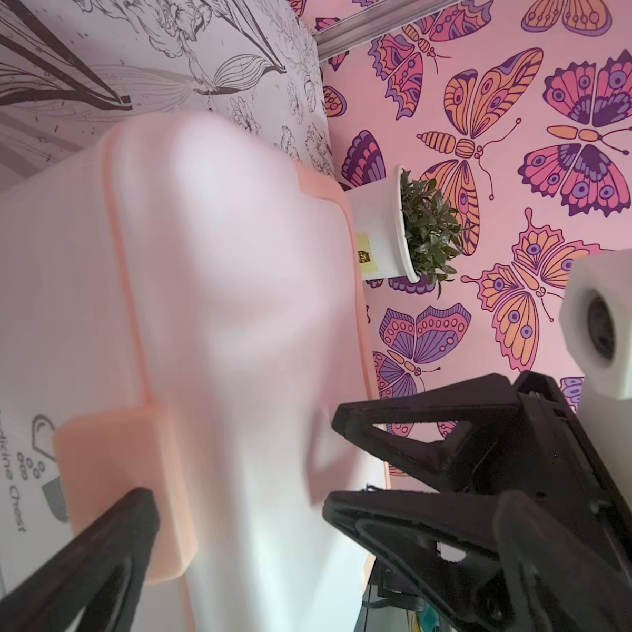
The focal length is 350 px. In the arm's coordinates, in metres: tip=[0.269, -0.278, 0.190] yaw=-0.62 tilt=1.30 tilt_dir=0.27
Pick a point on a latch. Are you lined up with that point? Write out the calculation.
Latch: at (114, 481)
Spot straight below the gripper: (238, 505)
Gap right in the image ~ -0.025 m
Gap up in the image ~ 0.006 m
Image right, in the arm's axes = (cos(yaw), sin(yaw)) = (cos(-0.62), sin(-0.62)) = (0.814, -0.581)
Image up, in the arm's axes = (-sin(yaw), cos(yaw)) = (0.581, 0.814)
Move = gap right * image right + gap up * image up = -0.025 * (0.814, -0.581) + 0.006 * (0.581, 0.814) = (-0.017, 0.019) m
Target = tip + move = (0.269, -0.278) + (-0.017, 0.019) = (0.252, -0.259) m
Distance to move = sqrt((-0.017)**2 + 0.019**2) = 0.025 m
Lined up (within 0.02 m)? 0.025 >= 0.02, so no
